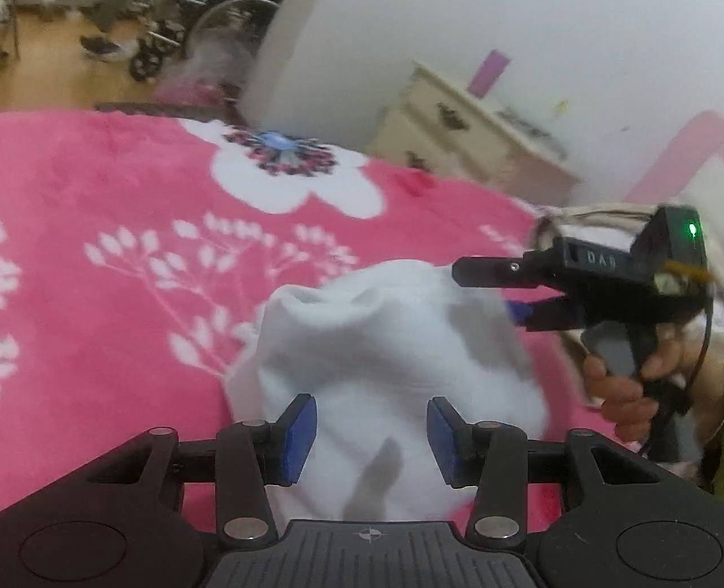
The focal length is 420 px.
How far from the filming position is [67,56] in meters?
1.365

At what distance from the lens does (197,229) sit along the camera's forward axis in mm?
280

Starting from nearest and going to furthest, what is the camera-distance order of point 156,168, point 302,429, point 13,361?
1. point 302,429
2. point 13,361
3. point 156,168

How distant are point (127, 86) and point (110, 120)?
1480 millimetres

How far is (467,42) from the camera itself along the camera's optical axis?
4.312 ft

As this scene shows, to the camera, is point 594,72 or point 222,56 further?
point 222,56

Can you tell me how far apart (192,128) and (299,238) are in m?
0.172

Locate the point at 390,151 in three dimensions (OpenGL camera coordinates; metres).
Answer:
(0.095, 0.479, -1.371)

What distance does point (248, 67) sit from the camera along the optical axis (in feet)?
4.604

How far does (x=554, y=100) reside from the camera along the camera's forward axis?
46.25 inches

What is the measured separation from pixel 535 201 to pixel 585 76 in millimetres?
470

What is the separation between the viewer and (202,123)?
38.7cm

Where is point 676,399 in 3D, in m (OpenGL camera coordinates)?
(0.230, -0.076, -0.240)

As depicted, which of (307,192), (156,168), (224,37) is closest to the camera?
(156,168)

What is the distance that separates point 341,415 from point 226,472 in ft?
0.264

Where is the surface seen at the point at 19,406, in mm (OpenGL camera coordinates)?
(-154, -49, -138)

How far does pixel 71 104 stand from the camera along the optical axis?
3.751 ft

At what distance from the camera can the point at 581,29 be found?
1.023 metres

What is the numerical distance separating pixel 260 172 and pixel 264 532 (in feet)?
1.158

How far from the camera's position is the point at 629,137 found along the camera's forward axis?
3.343 feet

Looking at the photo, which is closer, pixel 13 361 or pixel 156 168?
pixel 13 361

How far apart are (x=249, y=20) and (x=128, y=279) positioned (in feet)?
5.204

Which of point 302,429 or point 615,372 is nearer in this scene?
point 302,429
